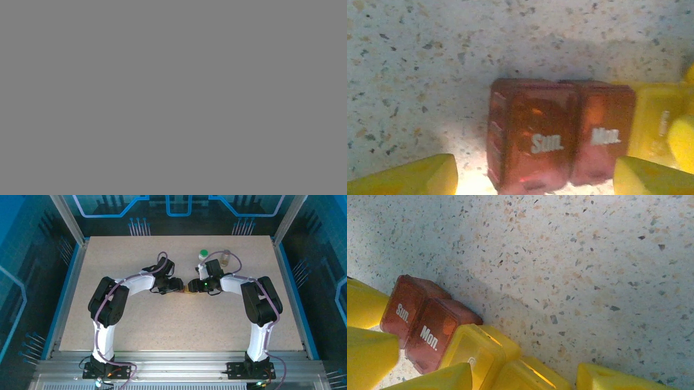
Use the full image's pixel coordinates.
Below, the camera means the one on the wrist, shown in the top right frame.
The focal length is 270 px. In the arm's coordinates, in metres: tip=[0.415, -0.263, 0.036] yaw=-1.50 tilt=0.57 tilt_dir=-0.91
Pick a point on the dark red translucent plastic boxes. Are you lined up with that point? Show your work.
Dark red translucent plastic boxes: at (548, 137)
Going straight down, the gripper lands at: (534, 169)
Offset right in the image: about 0.005 m
Offset up in the image: about 0.013 m
Image right, in the arm's axes = (cos(yaw), sin(yaw)) = (cos(-1.50), sin(-1.50)) = (0.071, -0.997)
Image up, in the arm's axes = (-sin(yaw), cos(yaw)) = (0.997, 0.071)
Move = offset right * image right + offset up * image up = 0.005 * (0.071, -0.997) + 0.013 * (0.997, 0.071) = (0.013, -0.004) m
Target = tip + move = (0.415, -0.263) + (0.013, -0.004) = (0.428, -0.267) m
Distance to move = sqrt(0.013^2 + (-0.004)^2) = 0.014 m
Lined up (within 0.02 m)? 0.014 < 0.02, so yes
